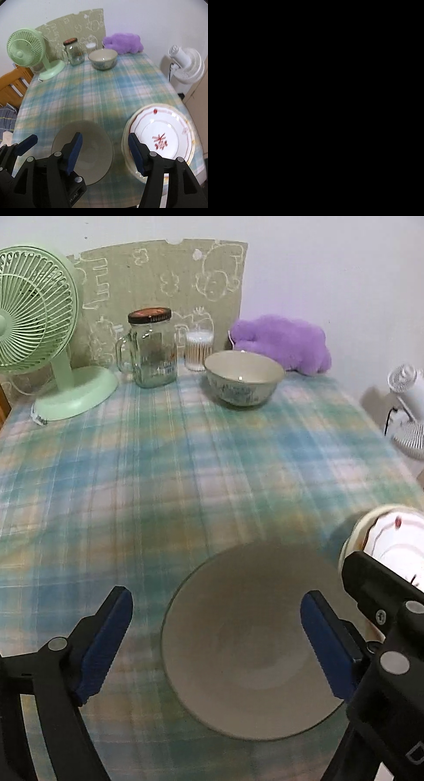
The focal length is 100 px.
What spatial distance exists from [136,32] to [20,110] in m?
0.770

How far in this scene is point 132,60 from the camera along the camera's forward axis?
45.1 centimetres

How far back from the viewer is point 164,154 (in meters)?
0.180

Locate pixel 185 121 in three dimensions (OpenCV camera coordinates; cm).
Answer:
(22.0, 4.4, 19.6)

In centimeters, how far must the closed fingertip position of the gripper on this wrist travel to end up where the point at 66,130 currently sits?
10.2

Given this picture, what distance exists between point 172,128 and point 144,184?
0.542 ft

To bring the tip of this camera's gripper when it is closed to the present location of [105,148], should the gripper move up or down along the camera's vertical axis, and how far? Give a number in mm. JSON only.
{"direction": "down", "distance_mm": 34}

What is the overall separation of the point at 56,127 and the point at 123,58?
0.436 metres

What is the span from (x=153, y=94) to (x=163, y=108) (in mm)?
106

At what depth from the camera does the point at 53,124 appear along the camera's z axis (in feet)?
0.957

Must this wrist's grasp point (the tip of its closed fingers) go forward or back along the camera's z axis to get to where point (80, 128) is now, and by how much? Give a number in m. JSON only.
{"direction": "forward", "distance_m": 0.061}

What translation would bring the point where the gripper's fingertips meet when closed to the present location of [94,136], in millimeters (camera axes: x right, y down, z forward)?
(-21, 17, 49)

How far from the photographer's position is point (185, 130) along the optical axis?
0.606ft

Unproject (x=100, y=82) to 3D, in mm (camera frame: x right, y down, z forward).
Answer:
(-15, -81, 373)

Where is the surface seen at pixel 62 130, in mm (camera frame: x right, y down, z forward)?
(-87, 54, 189)

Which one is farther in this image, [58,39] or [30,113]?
[58,39]

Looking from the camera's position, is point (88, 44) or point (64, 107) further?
point (88, 44)

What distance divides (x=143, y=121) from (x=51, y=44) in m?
0.615

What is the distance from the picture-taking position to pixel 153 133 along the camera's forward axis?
21.5 cm

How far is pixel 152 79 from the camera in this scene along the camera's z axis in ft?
1.182

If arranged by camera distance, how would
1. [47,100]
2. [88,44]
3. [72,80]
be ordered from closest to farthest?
[47,100] → [72,80] → [88,44]

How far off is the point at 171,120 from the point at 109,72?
304 mm

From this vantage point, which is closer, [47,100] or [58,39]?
[47,100]

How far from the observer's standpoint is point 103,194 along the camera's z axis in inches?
6.42

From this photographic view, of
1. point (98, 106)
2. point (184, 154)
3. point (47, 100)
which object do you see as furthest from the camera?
point (47, 100)

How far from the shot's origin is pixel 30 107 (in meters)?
0.350

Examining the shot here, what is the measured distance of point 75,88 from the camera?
0.372 metres
